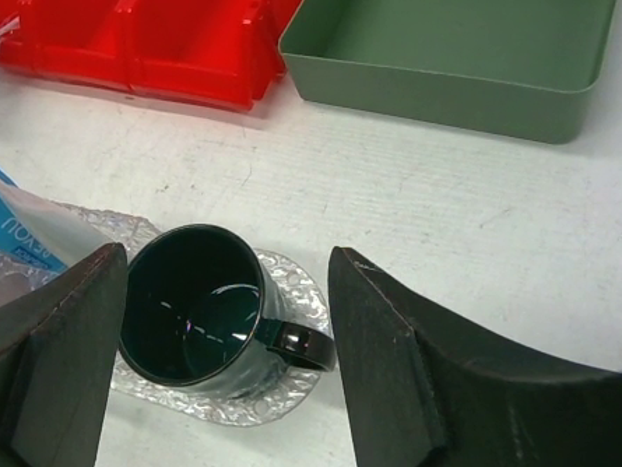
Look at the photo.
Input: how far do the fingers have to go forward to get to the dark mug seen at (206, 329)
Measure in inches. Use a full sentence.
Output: In the pointing direction, the distance still to close between the jaws and the dark mug seen at (206, 329) is 3.3 inches.
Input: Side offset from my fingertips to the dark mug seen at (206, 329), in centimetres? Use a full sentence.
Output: In the left-right direction, the dark mug seen at (206, 329) is displaced from the claw by 1.7 centimetres left.
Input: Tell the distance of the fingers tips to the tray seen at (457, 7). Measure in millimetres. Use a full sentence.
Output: Right now, the tray seen at (457, 7) is 369 millimetres from the gripper tips.
